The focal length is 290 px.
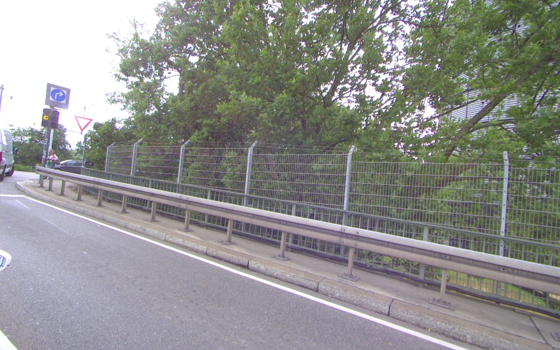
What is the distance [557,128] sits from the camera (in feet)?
18.8

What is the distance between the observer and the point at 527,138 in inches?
238

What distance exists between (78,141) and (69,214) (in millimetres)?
49127

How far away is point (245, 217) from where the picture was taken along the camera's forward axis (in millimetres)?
5763

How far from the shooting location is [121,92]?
19904 mm

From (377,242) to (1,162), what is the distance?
16301 mm

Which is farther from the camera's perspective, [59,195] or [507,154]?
[59,195]

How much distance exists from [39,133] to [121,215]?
150ft

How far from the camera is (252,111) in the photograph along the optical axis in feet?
25.7

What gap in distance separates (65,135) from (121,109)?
105ft

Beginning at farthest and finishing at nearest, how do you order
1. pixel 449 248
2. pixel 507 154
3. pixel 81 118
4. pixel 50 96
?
1. pixel 81 118
2. pixel 50 96
3. pixel 507 154
4. pixel 449 248

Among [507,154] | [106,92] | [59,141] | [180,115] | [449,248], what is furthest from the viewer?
[59,141]

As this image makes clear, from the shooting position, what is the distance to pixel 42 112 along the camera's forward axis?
1334 centimetres

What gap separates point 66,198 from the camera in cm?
977

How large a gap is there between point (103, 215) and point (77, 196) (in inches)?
165

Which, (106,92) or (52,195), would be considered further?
(106,92)

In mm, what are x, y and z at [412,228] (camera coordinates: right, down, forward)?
(2618, 882, 5723)

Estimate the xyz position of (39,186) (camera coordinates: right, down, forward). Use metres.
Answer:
(-10.47, 0.15, 12.45)

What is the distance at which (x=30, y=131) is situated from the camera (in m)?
41.1

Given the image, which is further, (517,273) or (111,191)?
(111,191)

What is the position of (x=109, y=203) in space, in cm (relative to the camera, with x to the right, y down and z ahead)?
(-596, 68, 1001)

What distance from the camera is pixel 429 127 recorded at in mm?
7204

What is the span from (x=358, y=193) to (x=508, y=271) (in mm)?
3210
